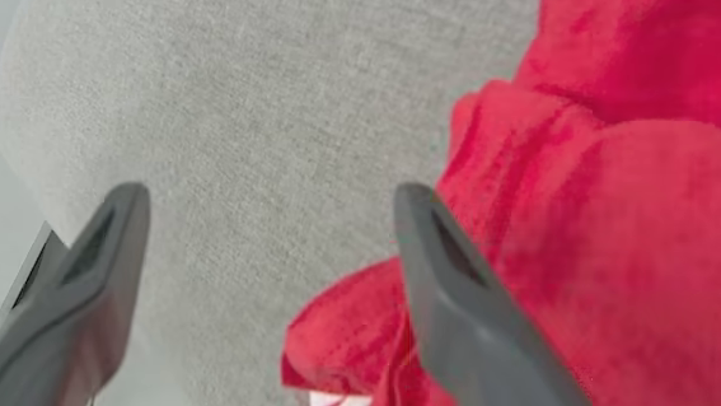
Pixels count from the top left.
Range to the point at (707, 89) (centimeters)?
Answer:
12.7 centimeters
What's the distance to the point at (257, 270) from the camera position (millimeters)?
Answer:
226 millimeters
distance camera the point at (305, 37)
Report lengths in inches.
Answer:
9.0 inches
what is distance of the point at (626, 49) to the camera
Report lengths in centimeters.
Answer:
12.8 centimeters
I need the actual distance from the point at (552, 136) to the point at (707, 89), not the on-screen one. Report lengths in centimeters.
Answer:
3.0 centimeters
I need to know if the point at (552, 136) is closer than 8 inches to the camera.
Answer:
Yes
